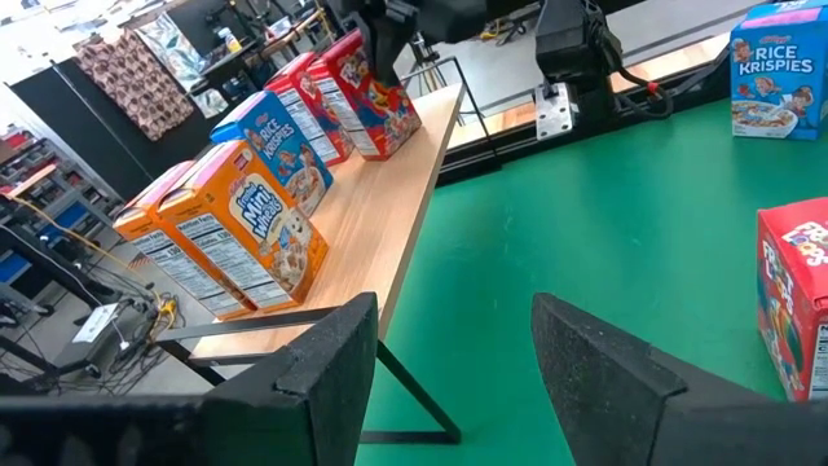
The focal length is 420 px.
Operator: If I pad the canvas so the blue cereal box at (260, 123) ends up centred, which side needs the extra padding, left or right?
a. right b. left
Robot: b. left
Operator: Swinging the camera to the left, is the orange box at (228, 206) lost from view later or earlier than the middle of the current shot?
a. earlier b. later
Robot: b. later
